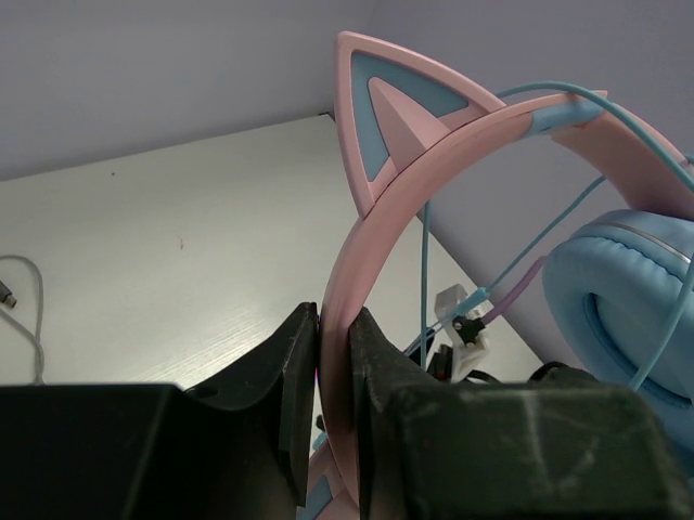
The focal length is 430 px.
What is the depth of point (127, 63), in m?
0.563
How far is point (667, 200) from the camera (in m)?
0.134
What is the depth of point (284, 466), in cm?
7.6
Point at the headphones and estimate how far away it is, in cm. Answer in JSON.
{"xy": [415, 124], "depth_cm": 12.0}
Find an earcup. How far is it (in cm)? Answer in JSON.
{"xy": [613, 278], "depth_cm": 12.5}
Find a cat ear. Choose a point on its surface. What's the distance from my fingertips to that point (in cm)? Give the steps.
Where the fingertips would meet: pixel (333, 312), depth ≈ 14.9 cm
Cat ear: pixel (401, 100), depth ≈ 12.1 cm
Forward = object depth − fingertip depth = 12.1 − 14.9 = -2.8 cm
Right of the fingertips ≈ 2.1 cm
Down from the fingertips ≈ -6.4 cm
Distance = √(forward² + right² + down²) = √((-2.8)² + 2.1² + (-6.4)²) = 7.3 cm
